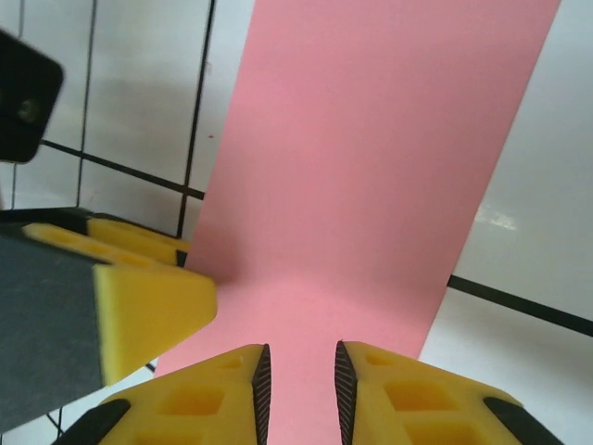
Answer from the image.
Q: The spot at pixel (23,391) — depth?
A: Somewhere near 101 mm.
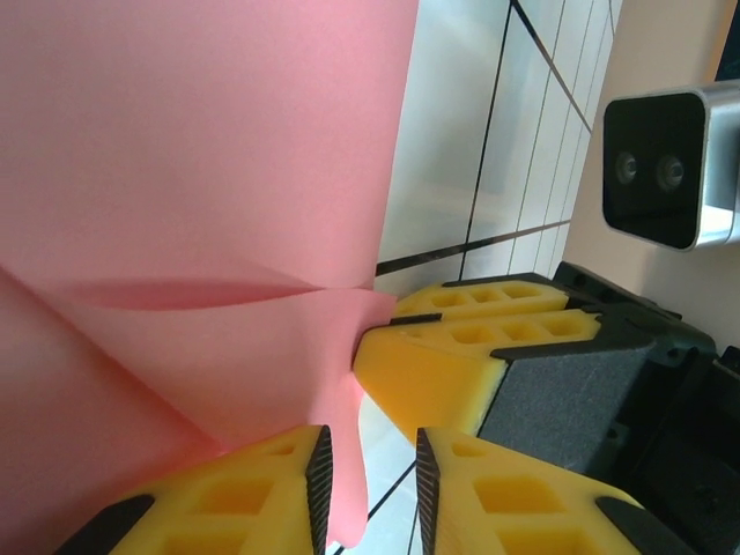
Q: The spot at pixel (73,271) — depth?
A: Somewhere near 58 mm.
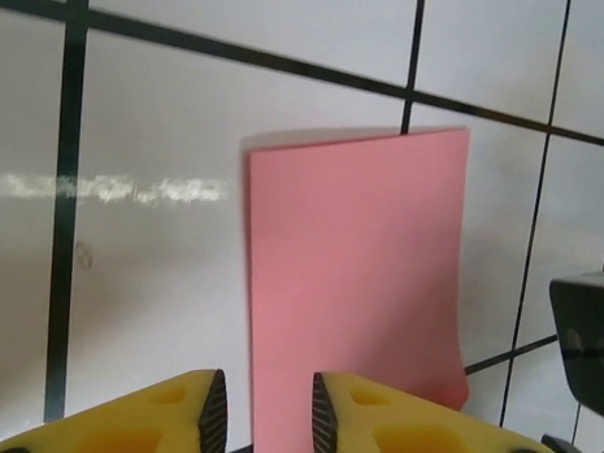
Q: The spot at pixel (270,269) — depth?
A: Somewhere near 130 mm.
